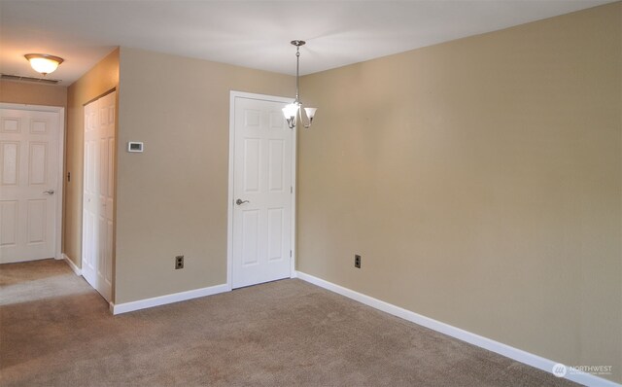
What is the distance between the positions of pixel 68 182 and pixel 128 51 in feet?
9.05

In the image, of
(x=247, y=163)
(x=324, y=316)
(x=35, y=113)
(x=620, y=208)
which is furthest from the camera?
(x=35, y=113)

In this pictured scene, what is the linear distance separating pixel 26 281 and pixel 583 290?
535 cm

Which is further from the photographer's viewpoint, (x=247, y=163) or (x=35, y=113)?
(x=35, y=113)

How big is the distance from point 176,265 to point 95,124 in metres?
1.79

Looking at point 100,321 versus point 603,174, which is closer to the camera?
point 603,174

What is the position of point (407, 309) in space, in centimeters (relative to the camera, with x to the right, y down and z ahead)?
(87, 105, 363)

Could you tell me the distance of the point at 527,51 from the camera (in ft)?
9.21

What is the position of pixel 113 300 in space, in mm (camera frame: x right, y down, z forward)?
(-1789, 971, 3645)

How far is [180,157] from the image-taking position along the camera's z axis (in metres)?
3.94

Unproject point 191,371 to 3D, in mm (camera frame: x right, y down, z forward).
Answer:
(-785, 1176, 2656)

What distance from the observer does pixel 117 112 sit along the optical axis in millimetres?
3609

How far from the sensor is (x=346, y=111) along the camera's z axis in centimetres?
418

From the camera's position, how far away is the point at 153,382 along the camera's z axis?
8.26 feet

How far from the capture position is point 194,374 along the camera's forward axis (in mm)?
2619

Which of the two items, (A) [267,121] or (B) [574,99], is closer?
(B) [574,99]

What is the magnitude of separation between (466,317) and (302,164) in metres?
2.45

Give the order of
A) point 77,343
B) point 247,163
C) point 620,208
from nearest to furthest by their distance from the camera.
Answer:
point 620,208 < point 77,343 < point 247,163

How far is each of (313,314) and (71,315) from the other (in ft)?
7.10

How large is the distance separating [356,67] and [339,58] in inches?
9.5

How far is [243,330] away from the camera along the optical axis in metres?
3.34

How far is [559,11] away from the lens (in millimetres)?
2572

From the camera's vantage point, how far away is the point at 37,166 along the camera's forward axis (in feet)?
17.9
